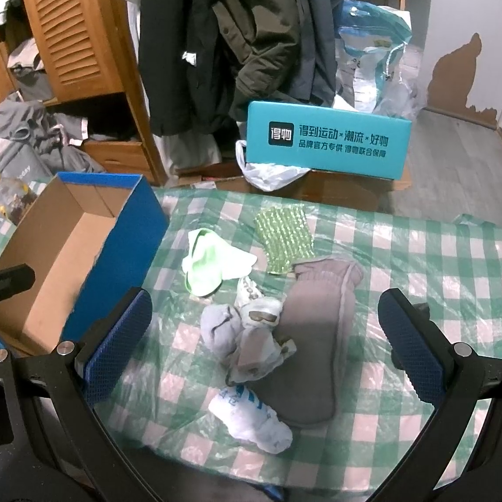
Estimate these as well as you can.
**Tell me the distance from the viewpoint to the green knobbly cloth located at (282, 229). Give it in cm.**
The depth is 40 cm.

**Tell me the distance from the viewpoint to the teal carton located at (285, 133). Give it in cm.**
The depth is 54 cm.

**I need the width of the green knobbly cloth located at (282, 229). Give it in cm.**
It's about 7 cm across.

